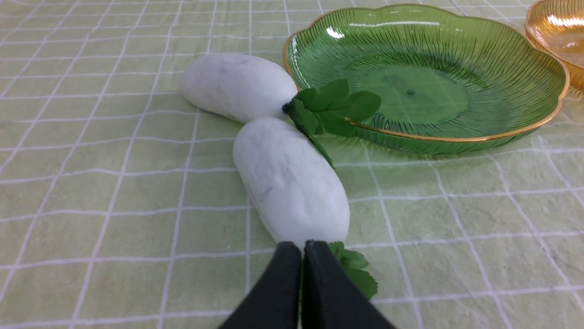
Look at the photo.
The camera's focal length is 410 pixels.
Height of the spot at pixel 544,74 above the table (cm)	3
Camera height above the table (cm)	22
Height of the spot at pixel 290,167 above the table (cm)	5
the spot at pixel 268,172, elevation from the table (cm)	5
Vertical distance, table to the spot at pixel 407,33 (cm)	2
